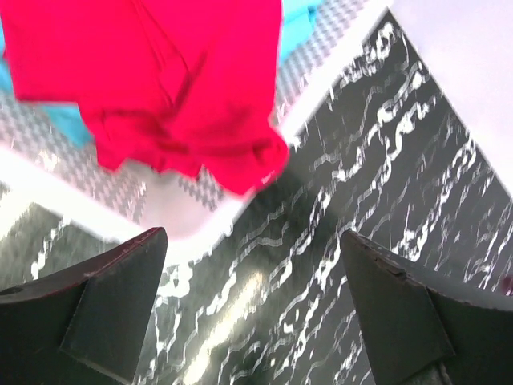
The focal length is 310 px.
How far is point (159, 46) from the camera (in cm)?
19.7
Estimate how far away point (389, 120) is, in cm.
41.5
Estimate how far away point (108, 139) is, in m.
0.21
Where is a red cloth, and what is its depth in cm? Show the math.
Position in the image: (168, 78)
Edges: (17, 97), (273, 97)
Apparent span = 273 − 17 = 256 px
Physical span ≈ 17.8 cm
Distance from the camera = focal length × physical span ÷ apparent span = 310 × 17.8 ÷ 256 = 21.6 cm
